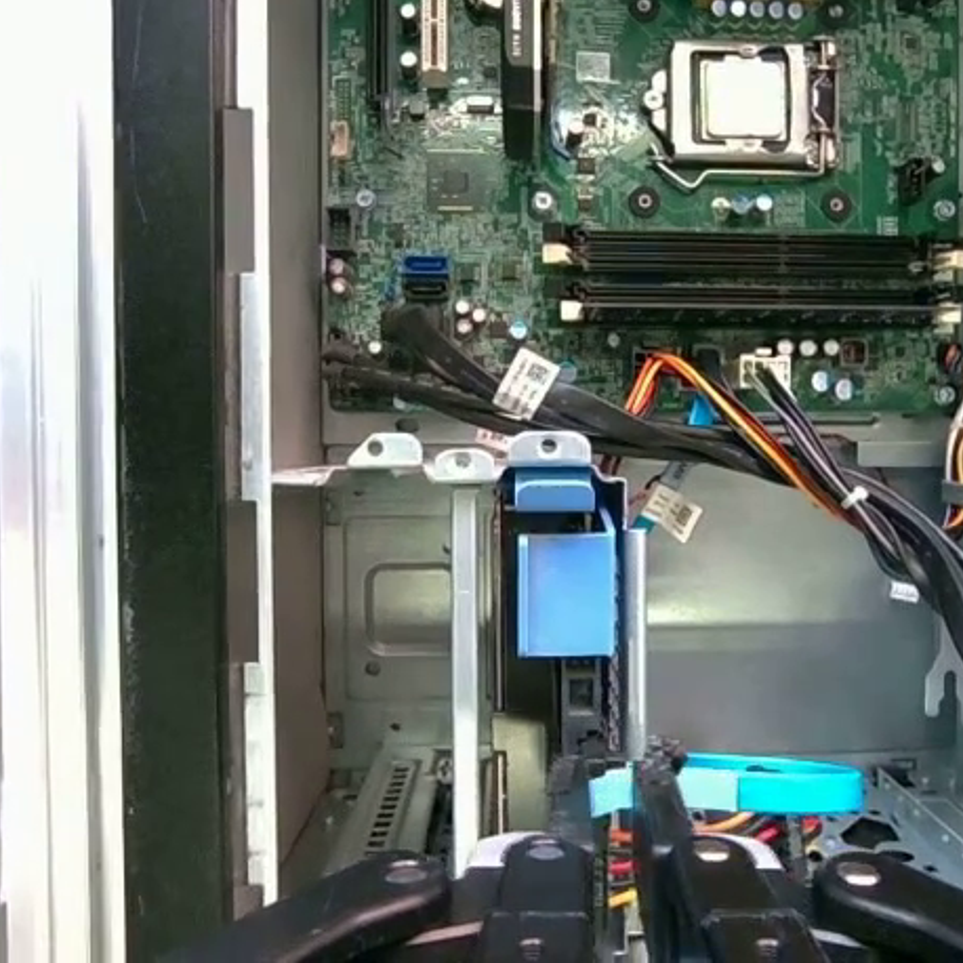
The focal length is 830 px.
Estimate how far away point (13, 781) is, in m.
0.326
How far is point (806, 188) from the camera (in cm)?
32.1
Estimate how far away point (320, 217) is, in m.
0.308
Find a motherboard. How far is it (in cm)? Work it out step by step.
Position in the image: (615, 158)
Edge pixels: (329, 185), (959, 185)
Size in the image = 959 - 329 = 630 px
Real size ≈ 24.5 cm
Depth = focal length · real size / size in the image = 830 · 24.5 / 630 = 32.3 cm
